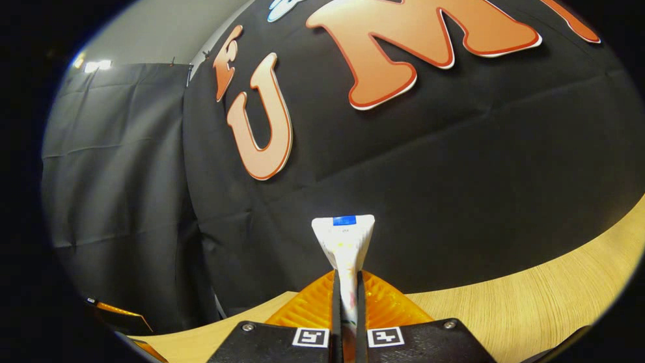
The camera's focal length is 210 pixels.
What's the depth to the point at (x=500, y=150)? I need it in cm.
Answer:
It's about 18.5 cm away.
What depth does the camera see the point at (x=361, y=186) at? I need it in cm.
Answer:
32.2 cm from the camera.
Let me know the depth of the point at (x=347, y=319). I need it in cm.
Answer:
That's 7.9 cm.
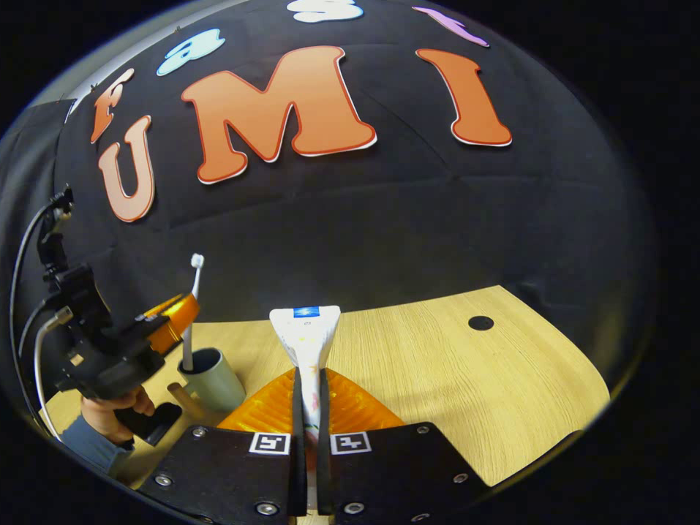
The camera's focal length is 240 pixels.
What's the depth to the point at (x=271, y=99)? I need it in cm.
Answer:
It's about 30.9 cm away.
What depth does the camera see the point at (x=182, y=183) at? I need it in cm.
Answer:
37.5 cm from the camera.
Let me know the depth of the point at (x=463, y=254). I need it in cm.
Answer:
That's 44.7 cm.
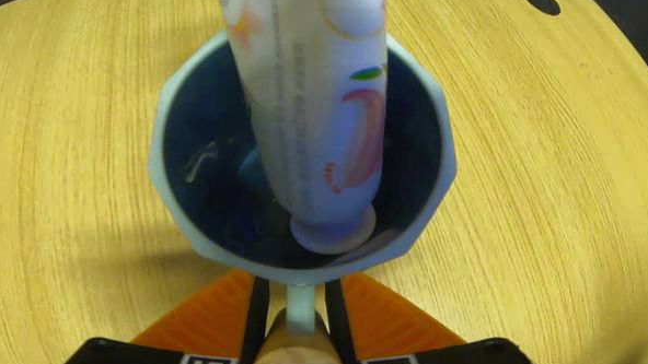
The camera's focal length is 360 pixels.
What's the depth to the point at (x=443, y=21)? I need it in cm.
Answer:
It's about 27.8 cm away.
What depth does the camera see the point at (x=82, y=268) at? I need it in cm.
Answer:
18.6 cm from the camera.
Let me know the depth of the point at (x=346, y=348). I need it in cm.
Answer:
That's 8.9 cm.
